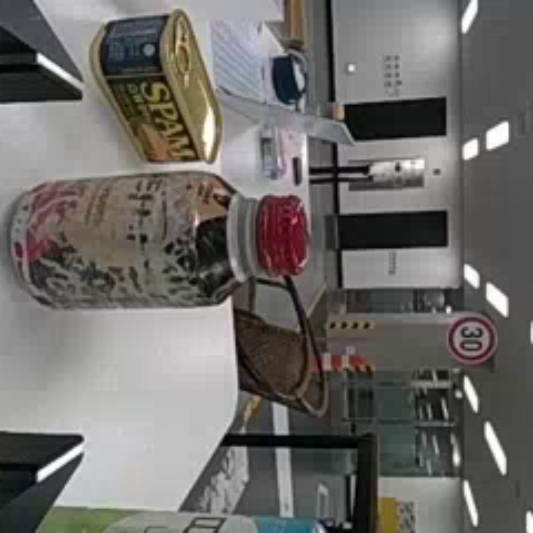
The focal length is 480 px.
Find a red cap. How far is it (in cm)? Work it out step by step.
Position in the image: (283, 229)
Opposite edges: (284, 198), (284, 274)
Span in pixels = 274 - 198 = 76 px
Actual span ≈ 3.4 cm
Distance = focal length * actual span / span in pixels = 480 * 3.4 / 76 = 21.5 cm
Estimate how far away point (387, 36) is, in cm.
876.4
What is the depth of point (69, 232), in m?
0.208
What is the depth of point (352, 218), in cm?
965.7
